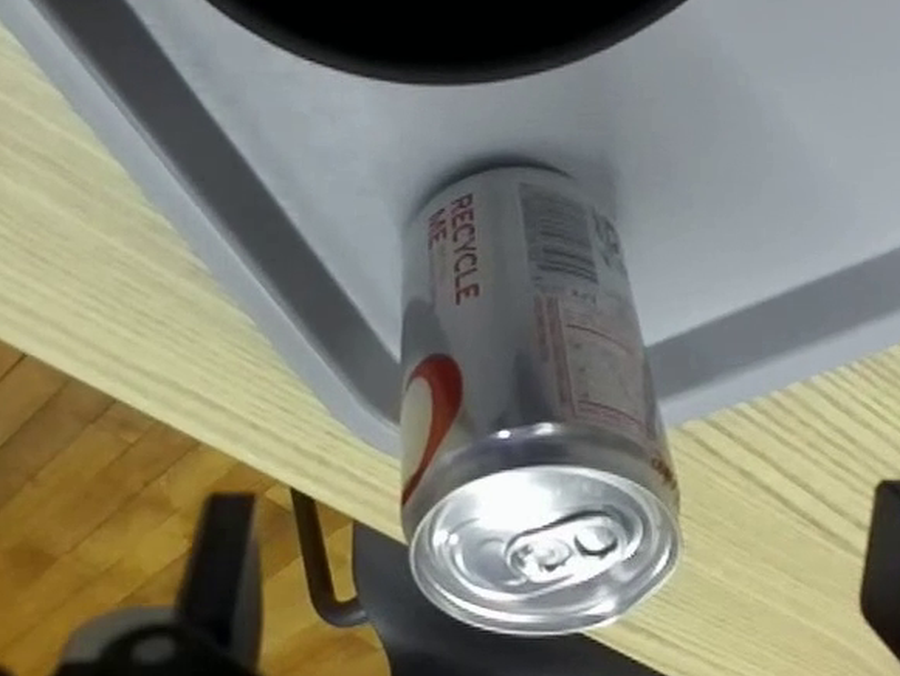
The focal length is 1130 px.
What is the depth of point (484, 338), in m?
0.238
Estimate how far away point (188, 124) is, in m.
0.273
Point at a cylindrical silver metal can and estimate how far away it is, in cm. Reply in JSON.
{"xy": [536, 465], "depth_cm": 21.2}
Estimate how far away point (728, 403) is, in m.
0.323
